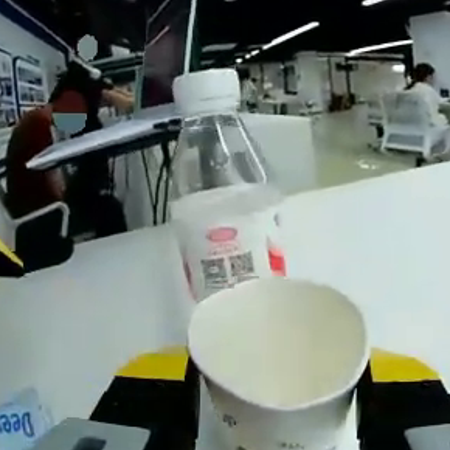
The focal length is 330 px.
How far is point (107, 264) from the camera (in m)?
0.357
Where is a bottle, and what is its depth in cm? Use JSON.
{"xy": [225, 197], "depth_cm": 14.6}
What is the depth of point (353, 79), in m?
5.026
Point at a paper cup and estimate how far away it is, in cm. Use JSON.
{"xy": [278, 345], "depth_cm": 9.0}
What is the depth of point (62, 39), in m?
4.000
